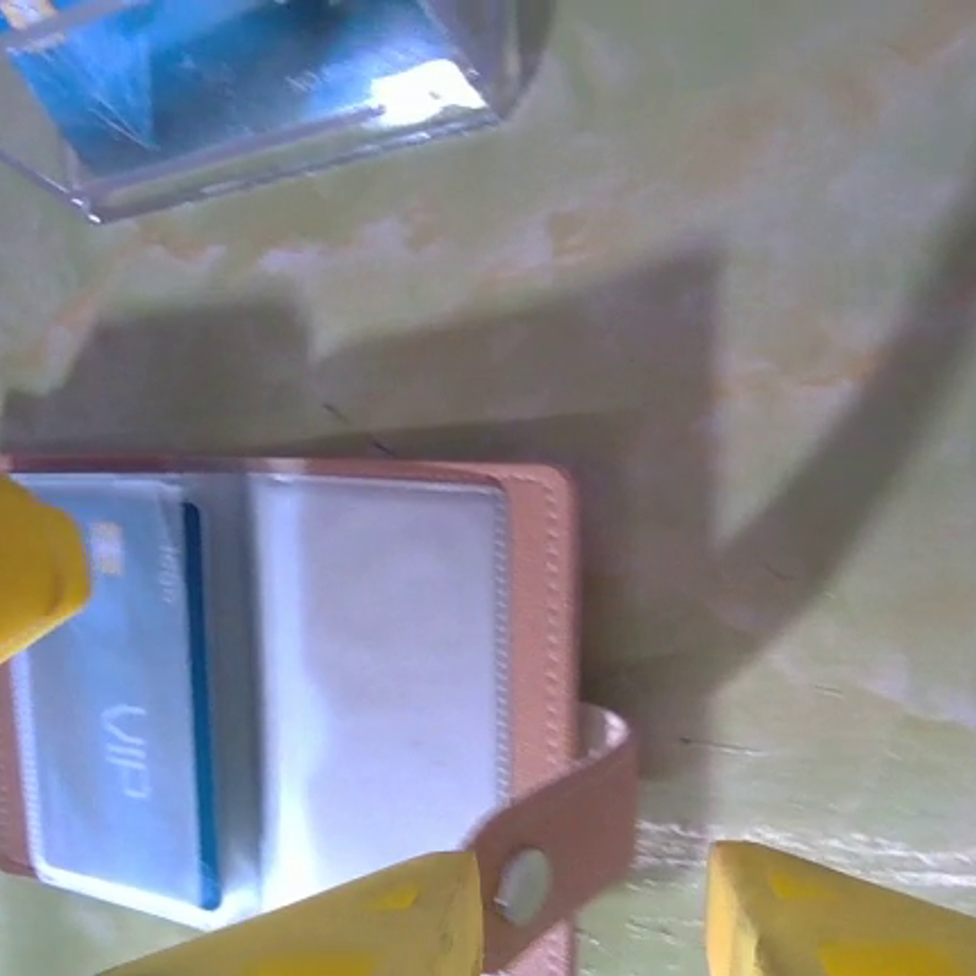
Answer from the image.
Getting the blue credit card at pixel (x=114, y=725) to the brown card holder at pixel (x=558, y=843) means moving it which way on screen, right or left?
Right
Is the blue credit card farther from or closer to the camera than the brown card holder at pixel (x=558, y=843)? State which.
Farther
